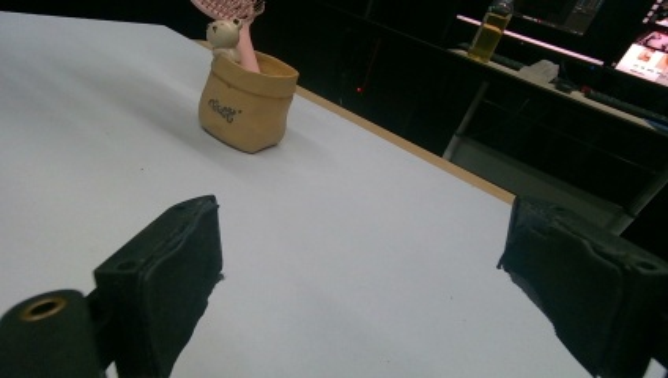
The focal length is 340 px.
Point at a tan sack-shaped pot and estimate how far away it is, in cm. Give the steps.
Position in the image: (246, 98)
Edges: (206, 87), (287, 113)
Apparent size = sqrt((287 - 206)^2 + (113 - 87)^2) = 85 px
Real size: about 7.6 cm
Distance from the camera = focal length * real size / apparent size = 340 * 7.6 / 85 = 30.4 cm
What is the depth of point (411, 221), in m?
0.31
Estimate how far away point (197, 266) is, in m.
0.08
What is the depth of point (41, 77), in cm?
32.8
